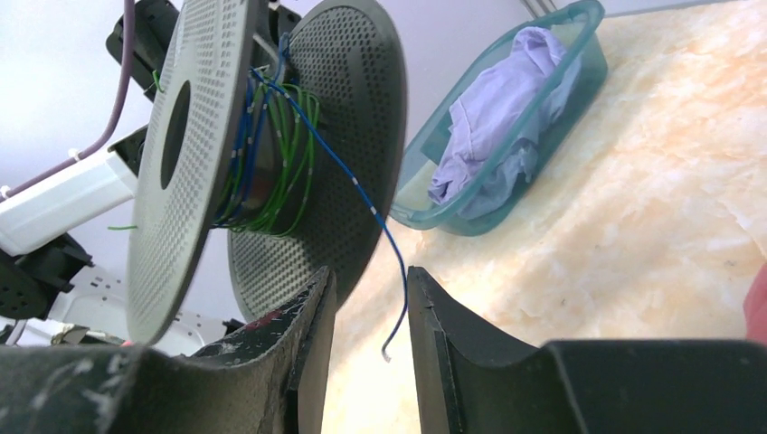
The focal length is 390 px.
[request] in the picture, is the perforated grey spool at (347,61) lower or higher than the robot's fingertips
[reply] In the picture, the perforated grey spool at (347,61) appears higher than the robot's fingertips.
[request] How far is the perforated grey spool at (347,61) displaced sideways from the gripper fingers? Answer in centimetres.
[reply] Close to 1.4 centimetres to the left.
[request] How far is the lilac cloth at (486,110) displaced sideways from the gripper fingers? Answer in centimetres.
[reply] Close to 14.1 centimetres to the right.
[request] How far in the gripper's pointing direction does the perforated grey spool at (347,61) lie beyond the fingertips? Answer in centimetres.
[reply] Roughly 10.5 centimetres ahead of the tips.
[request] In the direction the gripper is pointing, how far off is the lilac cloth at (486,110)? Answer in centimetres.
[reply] About 36.6 centimetres.
